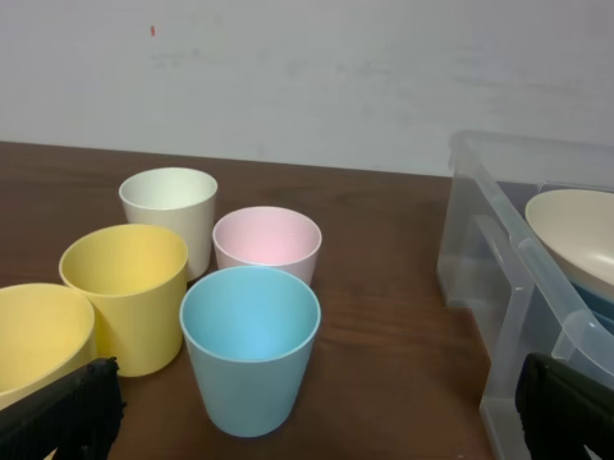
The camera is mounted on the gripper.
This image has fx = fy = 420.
<question>Which is it in the photo: is the container @ (500,155) to the left or to the right of the yellow cup @ (122,266)?</question>
<answer>Right</answer>
<question>Can you tell me whether the blue cup @ (250,308) or the pink cup @ (264,235) is farther from the gripper's fingertips?</question>
<answer>The pink cup</answer>
<question>which way does the container @ (500,155) move in the image to get to the pink cup @ (264,235), up or down?</question>
<answer>Down</answer>
<question>Image-space vertical direction of the yellow cup @ (122,266) relative to the container @ (500,155): up or down?</question>
<answer>Down</answer>
